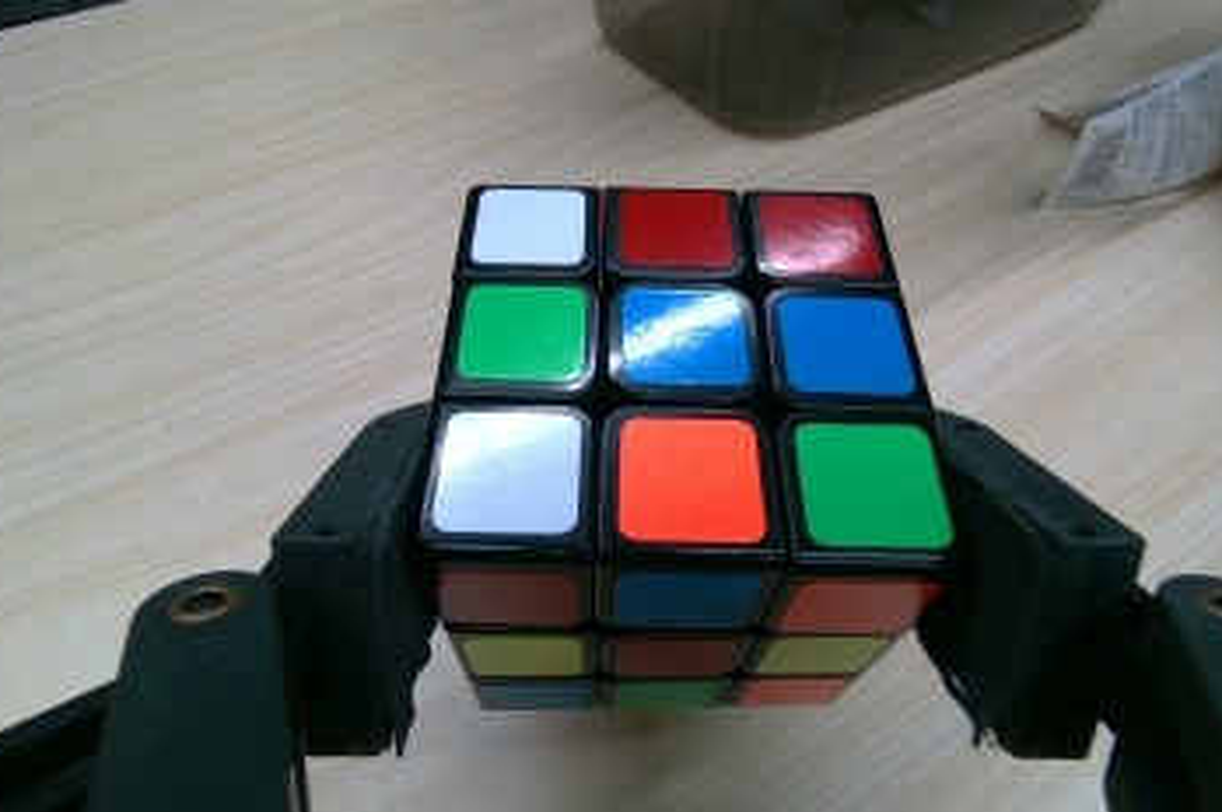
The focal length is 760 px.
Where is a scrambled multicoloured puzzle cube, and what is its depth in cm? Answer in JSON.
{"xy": [684, 516], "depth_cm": 7.3}
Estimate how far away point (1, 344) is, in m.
0.223
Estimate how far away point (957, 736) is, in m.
0.145
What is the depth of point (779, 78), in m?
0.256
